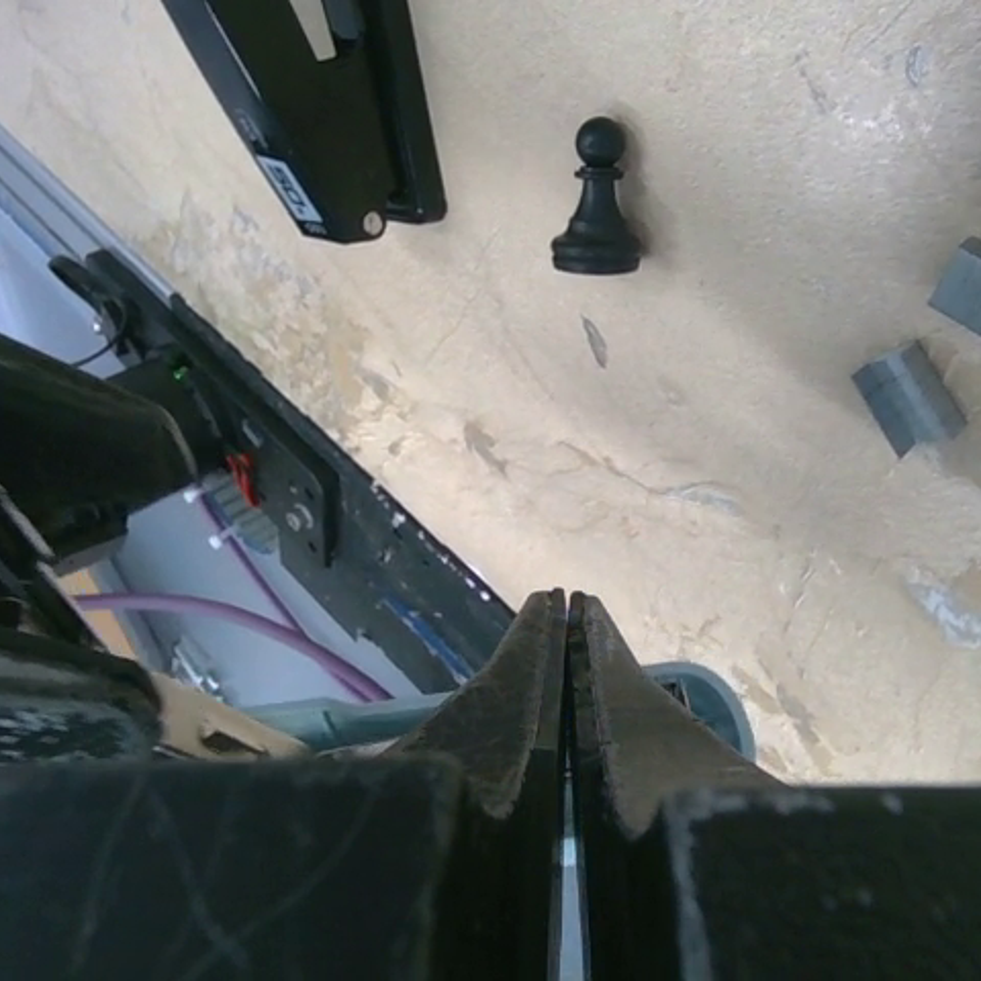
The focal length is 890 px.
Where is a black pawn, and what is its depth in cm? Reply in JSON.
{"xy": [599, 246], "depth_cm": 19.8}
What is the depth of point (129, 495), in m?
0.113
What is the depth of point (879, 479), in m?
0.196
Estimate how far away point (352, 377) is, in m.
0.344
